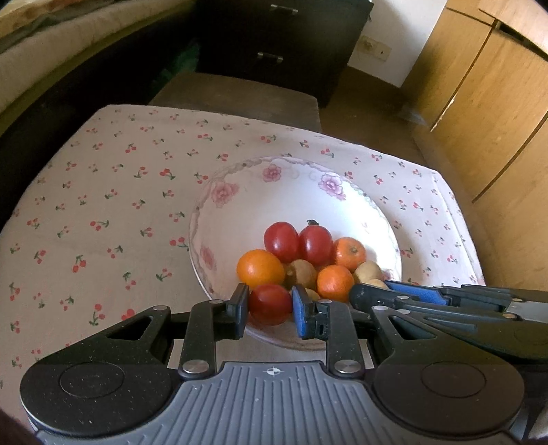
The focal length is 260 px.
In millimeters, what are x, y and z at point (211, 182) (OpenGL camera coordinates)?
(-55, 35, -218)

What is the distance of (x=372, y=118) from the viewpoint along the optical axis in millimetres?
1077

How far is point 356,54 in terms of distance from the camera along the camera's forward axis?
1088 millimetres

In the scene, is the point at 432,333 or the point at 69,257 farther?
the point at 69,257

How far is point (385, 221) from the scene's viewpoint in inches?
9.50

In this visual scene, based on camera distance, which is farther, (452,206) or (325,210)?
(452,206)

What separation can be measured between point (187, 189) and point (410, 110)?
4.211ft

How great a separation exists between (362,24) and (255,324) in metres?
0.970

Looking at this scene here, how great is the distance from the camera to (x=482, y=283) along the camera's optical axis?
10.73 inches

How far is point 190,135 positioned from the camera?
301 millimetres

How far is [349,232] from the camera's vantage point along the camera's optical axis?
25.4 cm

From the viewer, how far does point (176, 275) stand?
194 millimetres

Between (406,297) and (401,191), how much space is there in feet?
0.808

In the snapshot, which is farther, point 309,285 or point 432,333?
point 309,285

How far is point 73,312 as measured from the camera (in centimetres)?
14.8

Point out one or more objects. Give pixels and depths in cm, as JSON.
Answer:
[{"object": "white floral bowl", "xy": [246, 202], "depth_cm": 24.2}, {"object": "red tomato", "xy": [270, 304], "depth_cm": 14.3}, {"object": "cherry cloth", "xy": [101, 212], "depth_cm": 20.6}]

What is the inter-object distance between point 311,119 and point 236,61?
0.627 metres

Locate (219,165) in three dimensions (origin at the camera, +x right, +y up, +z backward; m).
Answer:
(-0.061, 0.064, -0.282)
